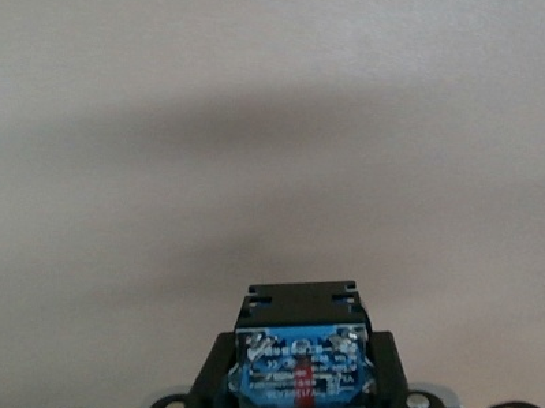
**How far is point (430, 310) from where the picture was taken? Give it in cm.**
29.0 cm

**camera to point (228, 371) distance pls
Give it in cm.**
14.3 cm

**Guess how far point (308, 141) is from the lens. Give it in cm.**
27.4 cm

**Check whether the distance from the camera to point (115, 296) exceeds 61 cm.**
no

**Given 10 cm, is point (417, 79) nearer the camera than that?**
no

